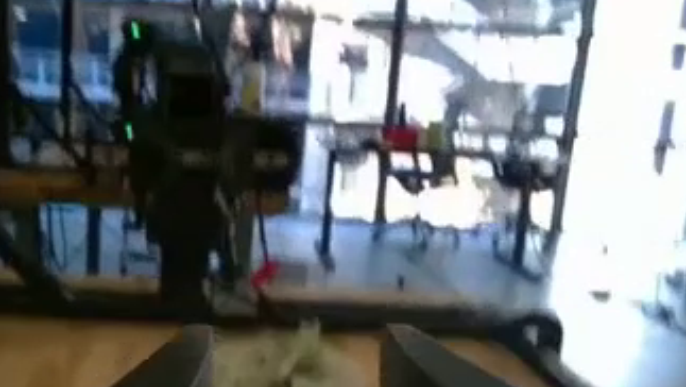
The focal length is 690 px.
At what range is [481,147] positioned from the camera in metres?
4.687

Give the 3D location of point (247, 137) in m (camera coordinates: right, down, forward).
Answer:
(-0.083, -0.048, 0.592)

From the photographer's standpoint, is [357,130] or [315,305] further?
[357,130]

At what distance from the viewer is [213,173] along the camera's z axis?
0.585 metres

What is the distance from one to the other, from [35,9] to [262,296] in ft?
10.128

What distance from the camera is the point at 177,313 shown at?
74.4 cm

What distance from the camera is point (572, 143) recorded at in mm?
4775

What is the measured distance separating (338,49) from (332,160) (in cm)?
69.0

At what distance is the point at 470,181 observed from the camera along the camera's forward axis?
15.366 ft

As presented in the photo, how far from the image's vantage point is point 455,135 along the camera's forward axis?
4.642 m

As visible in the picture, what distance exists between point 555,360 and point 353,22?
3.934 meters

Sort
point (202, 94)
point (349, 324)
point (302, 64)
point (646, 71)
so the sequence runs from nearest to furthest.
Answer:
point (202, 94), point (349, 324), point (302, 64), point (646, 71)

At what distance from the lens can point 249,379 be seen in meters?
0.425

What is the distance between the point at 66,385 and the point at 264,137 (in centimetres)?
27.8

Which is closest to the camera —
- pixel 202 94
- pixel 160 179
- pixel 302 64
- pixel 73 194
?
pixel 160 179

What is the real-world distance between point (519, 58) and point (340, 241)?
163.0 centimetres

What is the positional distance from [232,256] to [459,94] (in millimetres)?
4035

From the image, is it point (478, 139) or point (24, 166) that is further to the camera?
point (478, 139)

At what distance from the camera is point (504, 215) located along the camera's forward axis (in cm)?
475.6

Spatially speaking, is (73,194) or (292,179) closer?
(292,179)

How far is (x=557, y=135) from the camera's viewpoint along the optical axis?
4.762m

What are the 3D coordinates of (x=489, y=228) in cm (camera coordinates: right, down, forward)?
(94.5, 24.0, 474.2)

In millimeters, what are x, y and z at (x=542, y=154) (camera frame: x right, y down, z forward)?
(1275, -244, 4760)
